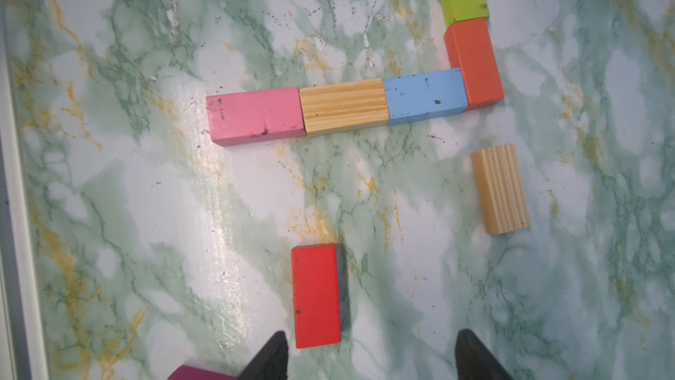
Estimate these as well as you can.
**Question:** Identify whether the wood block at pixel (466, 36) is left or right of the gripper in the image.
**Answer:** Right.

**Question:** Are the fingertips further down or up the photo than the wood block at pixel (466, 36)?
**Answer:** Down.

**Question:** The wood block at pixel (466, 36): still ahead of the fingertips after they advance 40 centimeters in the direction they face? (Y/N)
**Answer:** N.

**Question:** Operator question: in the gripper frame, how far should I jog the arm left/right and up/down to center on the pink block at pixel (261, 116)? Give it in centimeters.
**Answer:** Left by 7.2 centimeters; up by 5.4 centimeters.

